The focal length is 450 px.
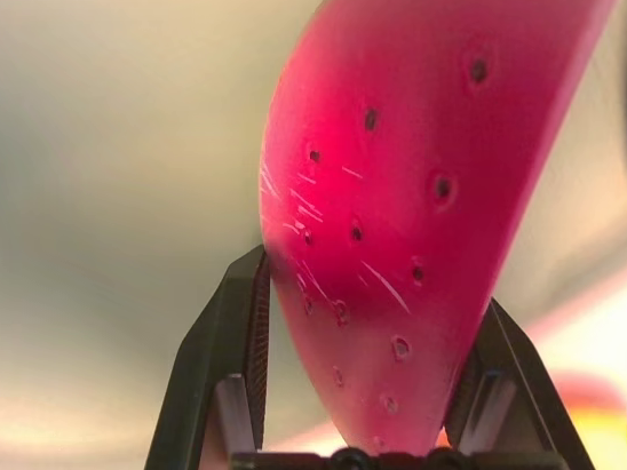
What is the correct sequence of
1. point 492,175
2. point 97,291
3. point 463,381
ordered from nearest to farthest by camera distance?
point 492,175
point 463,381
point 97,291

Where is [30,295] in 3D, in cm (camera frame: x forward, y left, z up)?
(12.1, 7.7, -1.7)

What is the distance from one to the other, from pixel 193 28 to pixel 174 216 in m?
0.049

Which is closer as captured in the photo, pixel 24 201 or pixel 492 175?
pixel 492 175

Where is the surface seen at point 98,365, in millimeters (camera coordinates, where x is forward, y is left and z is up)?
(135, 65, -40)

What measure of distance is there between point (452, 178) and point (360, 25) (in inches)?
1.23

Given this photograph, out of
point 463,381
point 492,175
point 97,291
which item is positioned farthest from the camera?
point 97,291

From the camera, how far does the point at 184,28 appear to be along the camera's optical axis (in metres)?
0.108

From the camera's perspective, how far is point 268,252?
12.8cm

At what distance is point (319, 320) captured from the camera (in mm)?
113

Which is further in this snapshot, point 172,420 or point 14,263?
point 14,263

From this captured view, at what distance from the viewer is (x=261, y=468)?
0.201ft

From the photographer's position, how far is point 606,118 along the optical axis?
0.160 metres

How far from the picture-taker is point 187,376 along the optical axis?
78 mm

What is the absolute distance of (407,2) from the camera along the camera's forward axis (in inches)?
2.65

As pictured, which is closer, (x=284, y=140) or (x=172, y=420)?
(x=172, y=420)

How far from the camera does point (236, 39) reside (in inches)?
4.45

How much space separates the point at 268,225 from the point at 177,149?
0.032 meters

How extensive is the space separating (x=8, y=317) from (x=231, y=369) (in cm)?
8.2

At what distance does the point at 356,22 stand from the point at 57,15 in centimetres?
6.9

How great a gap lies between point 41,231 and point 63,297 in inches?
0.80

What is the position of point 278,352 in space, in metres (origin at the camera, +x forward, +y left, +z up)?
(0.155, 0.012, -0.041)

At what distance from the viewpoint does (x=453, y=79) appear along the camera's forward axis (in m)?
0.064
